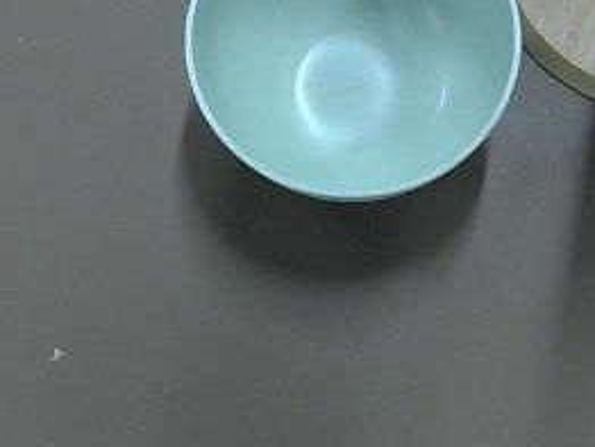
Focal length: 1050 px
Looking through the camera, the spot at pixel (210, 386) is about 44.8 cm away.
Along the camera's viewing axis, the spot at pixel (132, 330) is 45.7 cm out.
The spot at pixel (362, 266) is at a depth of 45.6 cm.
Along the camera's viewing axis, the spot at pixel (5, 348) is 46.0 cm out.
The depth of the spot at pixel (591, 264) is 44.8 cm.
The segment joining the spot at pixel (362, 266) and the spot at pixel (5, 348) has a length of 15.8 cm.
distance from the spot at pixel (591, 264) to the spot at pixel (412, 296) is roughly 7.9 cm
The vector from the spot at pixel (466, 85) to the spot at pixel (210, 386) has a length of 16.8 cm.
